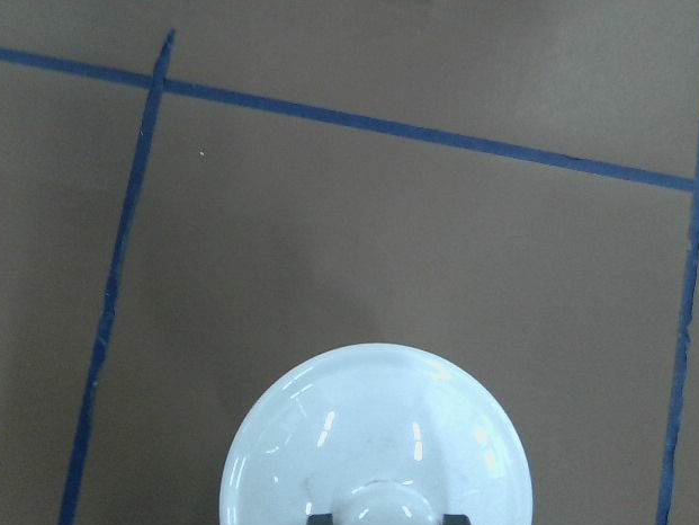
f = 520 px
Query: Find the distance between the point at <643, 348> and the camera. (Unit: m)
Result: Around 0.37m.
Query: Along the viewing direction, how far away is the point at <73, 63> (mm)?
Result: 371mm, roughly.
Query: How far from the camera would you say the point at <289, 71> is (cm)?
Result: Depth: 38cm.
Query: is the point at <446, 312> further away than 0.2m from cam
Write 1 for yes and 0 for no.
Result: 1
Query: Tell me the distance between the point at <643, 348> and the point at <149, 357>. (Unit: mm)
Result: Somewhere around 344mm.
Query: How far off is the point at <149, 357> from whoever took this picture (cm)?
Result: Maybe 35cm.
